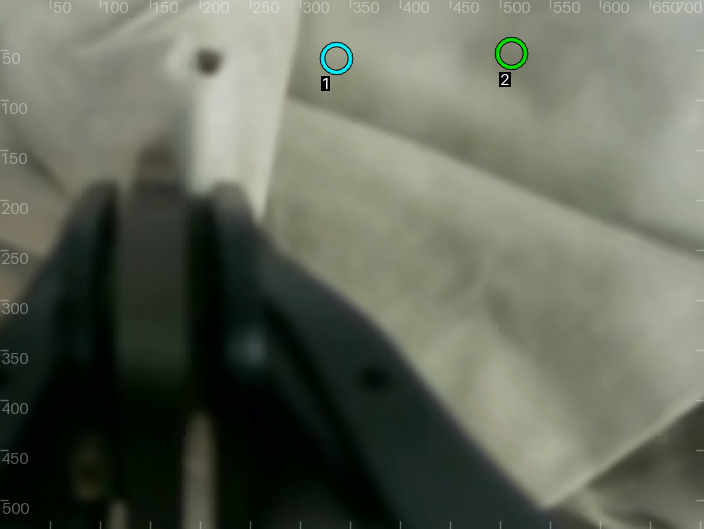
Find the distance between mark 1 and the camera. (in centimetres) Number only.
18.3
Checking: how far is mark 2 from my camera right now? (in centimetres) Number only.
18.4
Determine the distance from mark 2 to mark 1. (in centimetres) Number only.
3.4
